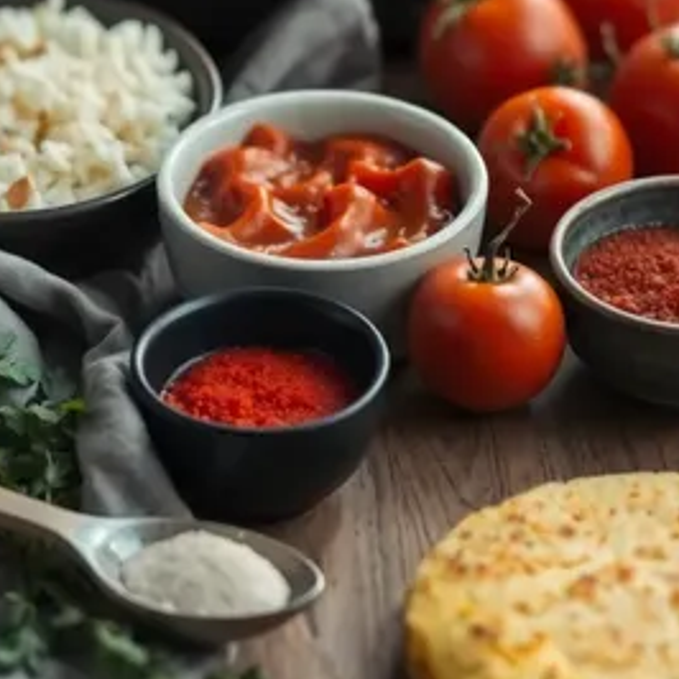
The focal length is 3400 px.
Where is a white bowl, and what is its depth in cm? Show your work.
Location: (320, 274)
Endpoints: (162, 208), (486, 200)
Span in the image = sqrt((486 - 162)^2 + (208 - 200)^2) = 324 px
Actual span: about 10.4 cm
Distance from the camera = focal length * actual span / span in the image = 3400 * 10.4 / 324 = 109.1 cm
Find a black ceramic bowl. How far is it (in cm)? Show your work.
Location: (261, 453)
Endpoints: (174, 478), (361, 315)
Span in the image = sqrt((361 - 174)^2 + (478 - 315)^2) = 248 px
Actual span: about 7.5 cm
Distance from the camera = focal length * actual span / span in the image = 3400 * 7.5 / 248 = 102.8 cm
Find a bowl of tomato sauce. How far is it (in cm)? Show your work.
Location: (320, 200)
Endpoints: (159, 202), (486, 197)
Span in the image = sqrt((486 - 159)^2 + (202 - 197)^2) = 327 px
Actual span: about 10.7 cm
Distance from the camera = focal length * actual span / span in the image = 3400 * 10.7 / 327 = 111.3 cm
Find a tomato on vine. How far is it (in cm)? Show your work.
Location: (486, 330)
Endpoints: (486, 412), (514, 197)
Span in the image = sqrt((514 - 486)^2 + (412 - 197)^2) = 217 px
Actual span: about 6.8 cm
Distance from the camera = focal length * actual span / span in the image = 3400 * 6.8 / 217 = 106.5 cm
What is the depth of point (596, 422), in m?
1.075
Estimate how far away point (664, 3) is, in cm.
123.1
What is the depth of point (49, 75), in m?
1.155
